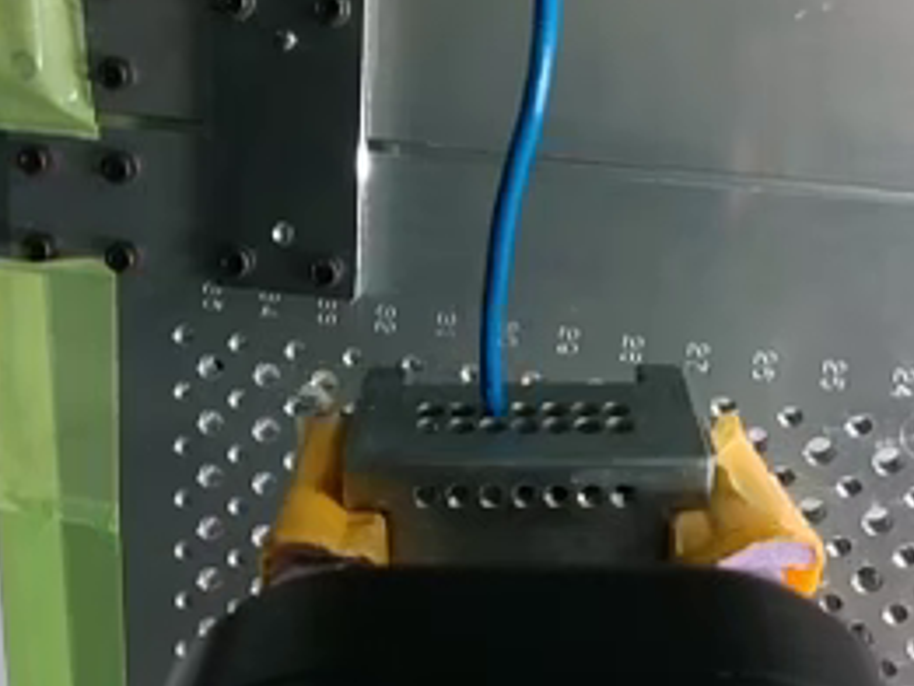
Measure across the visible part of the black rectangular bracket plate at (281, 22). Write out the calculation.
Physical size ≈ 4.8 cm
Opposite edges: (211, 133), (358, 133)
Size in pixels = 358 - 211 = 147 px
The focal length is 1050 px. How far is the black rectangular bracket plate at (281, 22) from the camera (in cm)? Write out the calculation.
Depth = focal length × physical size / size in pixels = 1050 × 4.8 / 147 = 34.3 cm
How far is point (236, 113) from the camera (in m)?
0.329
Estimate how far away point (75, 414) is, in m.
0.371
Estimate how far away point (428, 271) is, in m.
0.333
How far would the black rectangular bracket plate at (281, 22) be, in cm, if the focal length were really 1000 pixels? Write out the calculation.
Depth = focal length × physical size / size in pixels = 1000 × 4.8 / 147 = 32.7 cm
